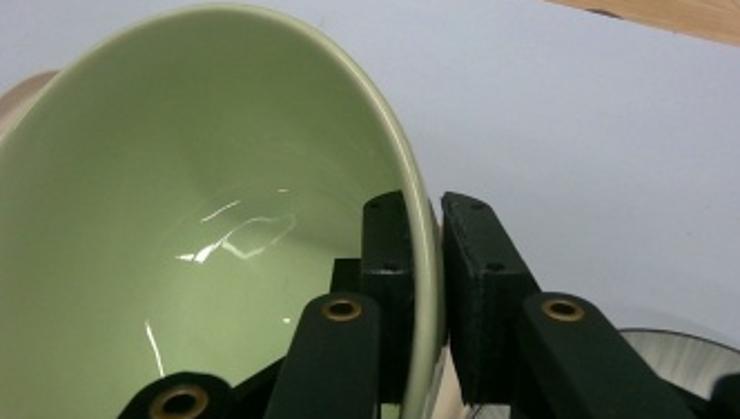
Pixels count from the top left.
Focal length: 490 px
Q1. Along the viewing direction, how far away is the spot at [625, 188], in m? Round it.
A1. 0.27

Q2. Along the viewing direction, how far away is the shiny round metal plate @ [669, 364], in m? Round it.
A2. 0.20

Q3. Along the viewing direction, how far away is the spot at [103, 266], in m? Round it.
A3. 0.13

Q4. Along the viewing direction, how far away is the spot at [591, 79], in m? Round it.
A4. 0.32

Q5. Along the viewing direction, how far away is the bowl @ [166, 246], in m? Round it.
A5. 0.14

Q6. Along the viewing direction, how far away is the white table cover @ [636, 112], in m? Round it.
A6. 0.30

